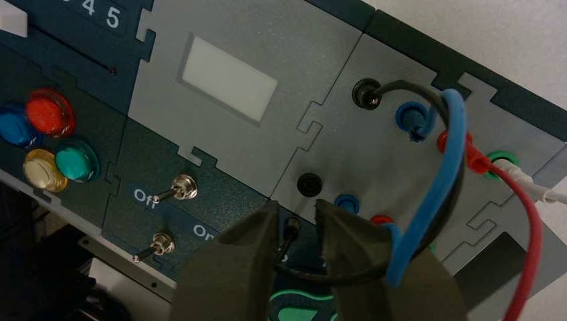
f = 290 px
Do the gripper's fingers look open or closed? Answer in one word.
Closed

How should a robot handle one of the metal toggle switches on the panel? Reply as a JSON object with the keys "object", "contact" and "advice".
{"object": "metal toggle switch", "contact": "the tip of the lever", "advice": "Push the lever gently sideways until it flips, and don't pull on it or press it into the panel."}

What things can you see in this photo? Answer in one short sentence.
A grey and dark green panel with toggle switches, coloured round buttons, sockets, a blank pale rectangle and black, blue, red and white cables, with dark gripper fingers in front.

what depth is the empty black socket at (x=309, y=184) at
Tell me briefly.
Looks like 156 mm.

